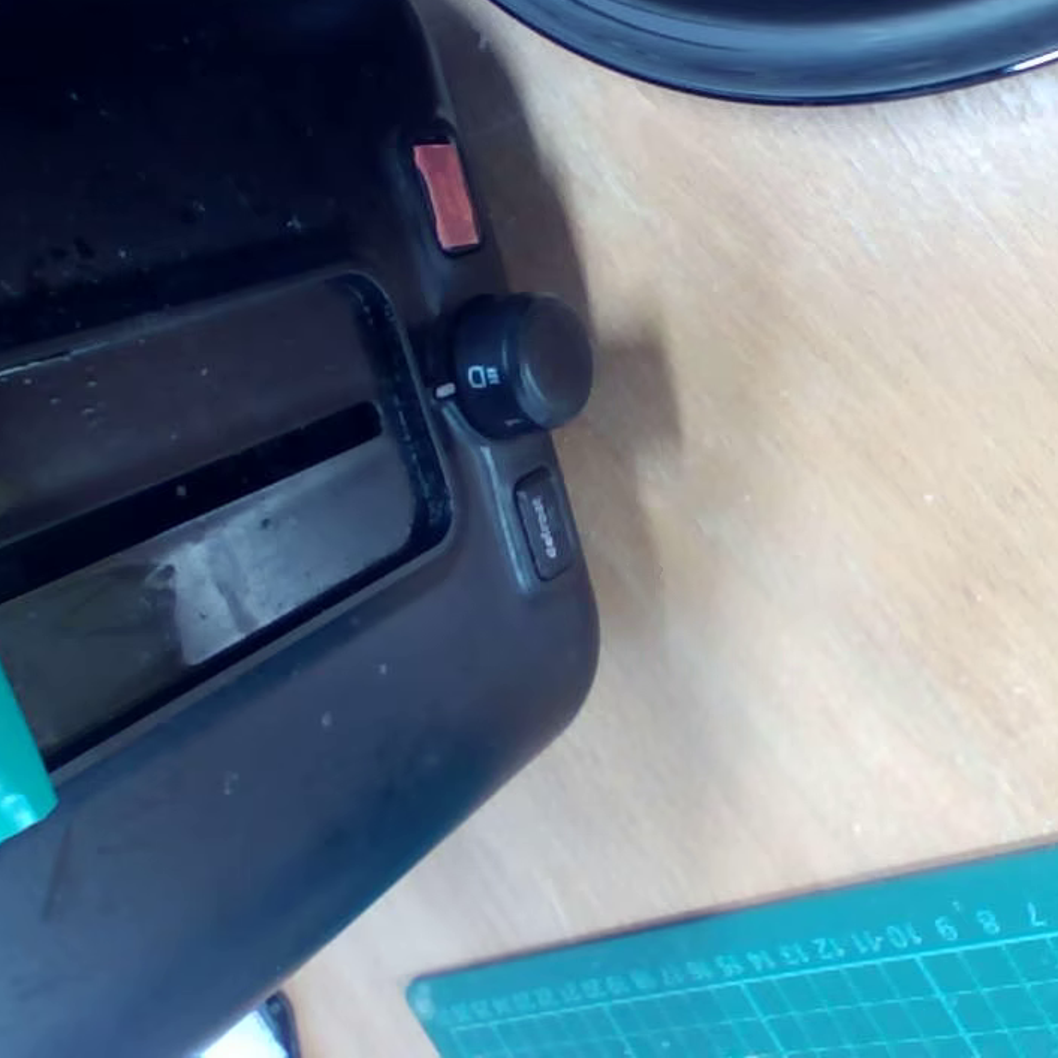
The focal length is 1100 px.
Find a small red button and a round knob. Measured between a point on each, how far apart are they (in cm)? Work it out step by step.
Small red button: at (436, 154), depth ≈ 28.1 cm
Round knob: at (523, 344), depth ≈ 27.3 cm
Offset in the image plane ≈ 5.4 cm
Depth offset = 28.1 - 27.3 = 0.8 cm
Distance = √(offset in the image plane² + depth offset²) = √(5.4² + 0.8²) = 5.5 cm
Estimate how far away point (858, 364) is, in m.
0.303
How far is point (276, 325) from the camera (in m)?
0.241
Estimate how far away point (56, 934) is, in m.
0.187
